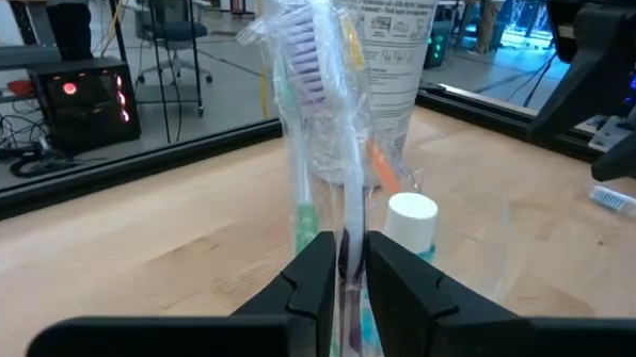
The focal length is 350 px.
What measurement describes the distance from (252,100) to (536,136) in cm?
304.5

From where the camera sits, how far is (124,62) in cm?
212.9

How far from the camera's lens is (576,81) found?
7.67 inches

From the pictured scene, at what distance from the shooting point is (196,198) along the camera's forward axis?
0.31 meters

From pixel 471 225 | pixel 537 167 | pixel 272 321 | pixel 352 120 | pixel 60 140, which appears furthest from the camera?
pixel 60 140

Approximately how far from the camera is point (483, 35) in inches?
195.79

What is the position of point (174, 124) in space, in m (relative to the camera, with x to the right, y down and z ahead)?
(-1.054, -0.399, 2.528)

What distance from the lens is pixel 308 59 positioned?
0.356ft

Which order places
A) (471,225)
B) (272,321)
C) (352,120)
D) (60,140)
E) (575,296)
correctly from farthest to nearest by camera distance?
(60,140) > (471,225) > (575,296) > (352,120) > (272,321)

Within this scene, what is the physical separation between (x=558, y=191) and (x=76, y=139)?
2410 mm

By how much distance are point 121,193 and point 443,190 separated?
0.31m

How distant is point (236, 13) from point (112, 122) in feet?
13.58

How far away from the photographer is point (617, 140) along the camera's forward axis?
0.46 m

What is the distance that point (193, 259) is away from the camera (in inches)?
9.66

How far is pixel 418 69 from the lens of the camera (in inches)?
12.01

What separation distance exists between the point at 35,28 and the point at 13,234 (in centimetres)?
238.9

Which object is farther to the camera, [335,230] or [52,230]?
[52,230]

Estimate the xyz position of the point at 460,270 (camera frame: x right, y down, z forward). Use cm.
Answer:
(10.7, 6.9, 25.9)

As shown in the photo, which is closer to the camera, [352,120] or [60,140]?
[352,120]

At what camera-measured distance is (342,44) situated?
109 mm

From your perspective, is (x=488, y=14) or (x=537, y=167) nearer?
(x=537, y=167)

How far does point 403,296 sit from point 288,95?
0.07 metres

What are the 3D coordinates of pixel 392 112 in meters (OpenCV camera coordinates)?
(0.066, -0.059, 0.308)
